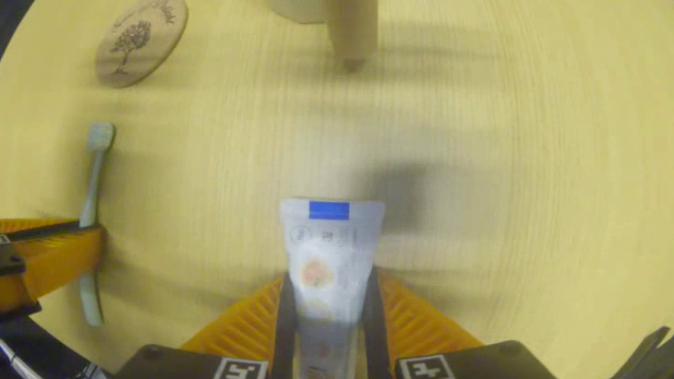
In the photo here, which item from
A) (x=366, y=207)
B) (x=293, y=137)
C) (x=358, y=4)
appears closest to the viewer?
(x=358, y=4)

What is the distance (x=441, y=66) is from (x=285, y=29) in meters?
0.092

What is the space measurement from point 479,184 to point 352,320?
0.096 meters

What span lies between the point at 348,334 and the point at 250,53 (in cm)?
17.6

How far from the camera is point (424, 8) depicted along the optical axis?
0.139 meters

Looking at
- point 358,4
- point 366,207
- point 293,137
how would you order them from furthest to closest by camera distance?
point 293,137 > point 366,207 > point 358,4

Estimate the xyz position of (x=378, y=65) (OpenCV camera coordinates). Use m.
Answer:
(0.022, -0.074, 0.143)

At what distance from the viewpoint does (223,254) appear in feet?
0.498

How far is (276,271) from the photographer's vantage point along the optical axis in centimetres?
14.9

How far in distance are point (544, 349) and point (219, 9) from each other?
339mm

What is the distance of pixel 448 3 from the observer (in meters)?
0.137

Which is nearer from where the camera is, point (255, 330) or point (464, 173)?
point (255, 330)

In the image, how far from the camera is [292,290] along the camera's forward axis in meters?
0.126

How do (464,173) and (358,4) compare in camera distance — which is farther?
(464,173)

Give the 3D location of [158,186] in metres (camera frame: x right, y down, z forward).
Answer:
(-0.107, 0.000, 0.156)

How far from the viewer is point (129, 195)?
158 millimetres

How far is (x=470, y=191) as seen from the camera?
0.456ft

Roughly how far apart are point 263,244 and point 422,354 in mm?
100

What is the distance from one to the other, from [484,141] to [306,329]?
0.135 meters

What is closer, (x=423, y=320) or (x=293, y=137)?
(x=423, y=320)

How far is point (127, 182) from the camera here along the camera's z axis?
15.8 cm

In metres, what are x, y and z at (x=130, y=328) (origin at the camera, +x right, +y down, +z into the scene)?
(-0.154, 0.125, 0.160)

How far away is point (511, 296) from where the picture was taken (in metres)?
0.137
